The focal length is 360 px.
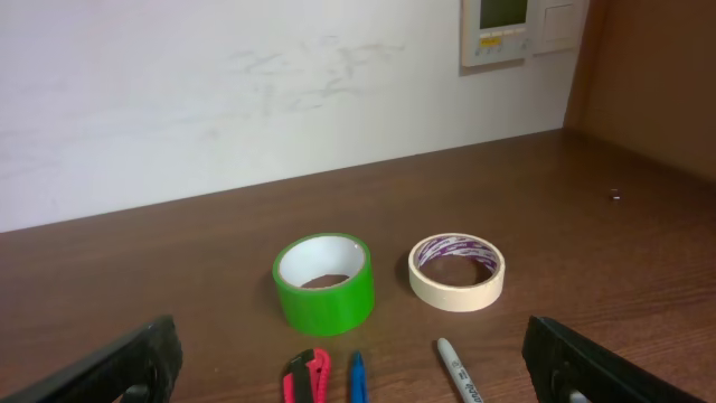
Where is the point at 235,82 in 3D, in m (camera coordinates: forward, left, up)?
(0.543, 0.179, 0.177)

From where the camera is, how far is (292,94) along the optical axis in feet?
1.869

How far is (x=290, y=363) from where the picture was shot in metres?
0.289

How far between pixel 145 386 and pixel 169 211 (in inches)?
21.59

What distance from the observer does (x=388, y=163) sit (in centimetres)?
64.1

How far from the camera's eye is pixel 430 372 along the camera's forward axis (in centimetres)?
27.8

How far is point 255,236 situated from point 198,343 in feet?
0.562

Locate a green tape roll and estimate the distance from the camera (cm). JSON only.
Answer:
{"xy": [326, 305], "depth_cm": 30.2}

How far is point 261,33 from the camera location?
520 mm

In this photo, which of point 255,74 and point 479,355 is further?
point 255,74

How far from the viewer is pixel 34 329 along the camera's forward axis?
367 millimetres

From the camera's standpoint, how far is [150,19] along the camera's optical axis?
484mm

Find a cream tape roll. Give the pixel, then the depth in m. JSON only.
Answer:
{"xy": [454, 288], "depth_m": 0.319}

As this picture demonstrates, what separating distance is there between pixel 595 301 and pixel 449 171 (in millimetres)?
307

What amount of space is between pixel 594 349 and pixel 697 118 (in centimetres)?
60.8

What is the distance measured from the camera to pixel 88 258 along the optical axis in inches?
18.75

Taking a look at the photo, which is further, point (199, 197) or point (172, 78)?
point (199, 197)

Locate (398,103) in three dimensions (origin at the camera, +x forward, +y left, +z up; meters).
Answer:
(0.613, -0.074, 0.164)

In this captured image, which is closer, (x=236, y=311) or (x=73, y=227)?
(x=236, y=311)
